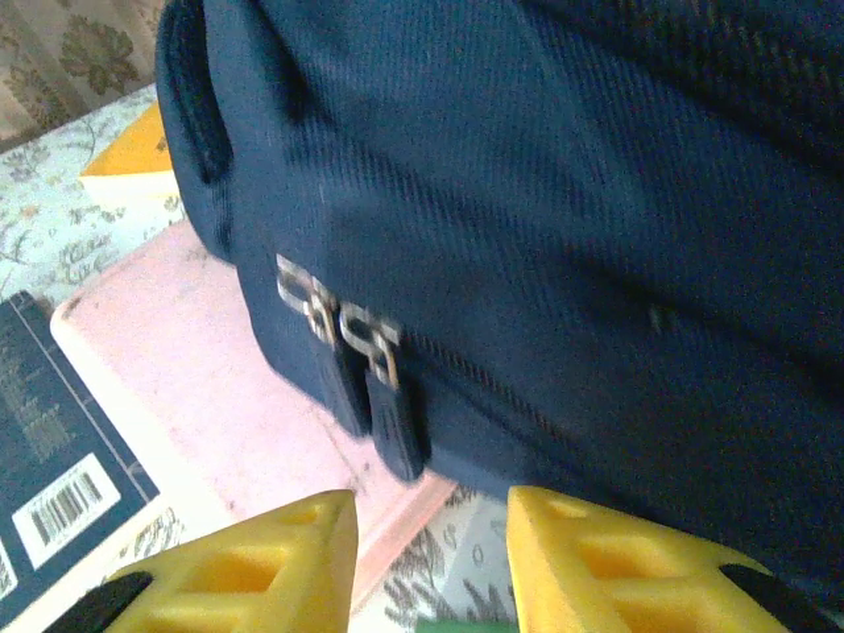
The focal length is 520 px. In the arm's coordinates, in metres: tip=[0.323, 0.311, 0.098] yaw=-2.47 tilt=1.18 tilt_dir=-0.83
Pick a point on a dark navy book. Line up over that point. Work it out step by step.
Dark navy book: at (74, 482)
Spot straight below the gripper: (480, 615)
Offset right in the image ≈ -0.154 m
Offset up in the image ≈ 0.052 m
Image right, in the arm's axes = (cos(yaw), sin(yaw)) = (cos(-2.47), sin(-2.47)) = (-0.783, -0.622)
Image up, in the arm's axes = (-sin(yaw), cos(yaw)) = (0.622, -0.783)
Move = offset right * image right + offset up * image up = -0.154 * (-0.783, -0.622) + 0.052 * (0.622, -0.783) = (0.153, 0.055) m
Goal = tip + move = (0.323, 0.311) + (0.153, 0.055) = (0.476, 0.366) m
Distance to move = sqrt(0.153^2 + 0.055^2) = 0.163 m
Lined up before moving (within 0.02 m)? 0.163 >= 0.02, so no
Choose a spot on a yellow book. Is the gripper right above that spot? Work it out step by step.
Yellow book: at (133, 168)
Spot straight below the gripper: (480, 615)
Offset right in the image ≈ -0.207 m
Offset up in the image ≈ 0.270 m
Image right, in the arm's axes = (cos(yaw), sin(yaw)) = (cos(-2.47), sin(-2.47)) = (-0.783, -0.622)
Image up, in the arm's axes = (-sin(yaw), cos(yaw)) = (0.622, -0.783)
Move = offset right * image right + offset up * image up = -0.207 * (-0.783, -0.622) + 0.270 * (0.622, -0.783) = (0.330, -0.083) m
Goal = tip + move = (0.323, 0.311) + (0.330, -0.083) = (0.653, 0.228) m
Distance to move = sqrt(0.330^2 + (-0.083)^2) = 0.340 m
Lined up (within 0.02 m)? 0.340 >= 0.02, so no
